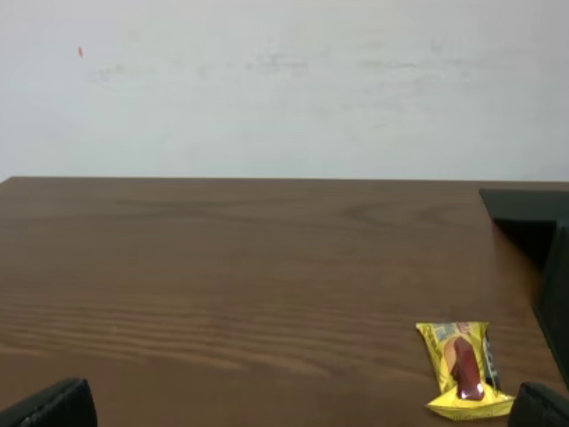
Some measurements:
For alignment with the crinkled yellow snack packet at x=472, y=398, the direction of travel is right.
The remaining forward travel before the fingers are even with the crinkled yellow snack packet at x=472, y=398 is 0.132 metres.
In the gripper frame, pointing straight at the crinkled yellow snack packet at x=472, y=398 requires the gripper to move down.
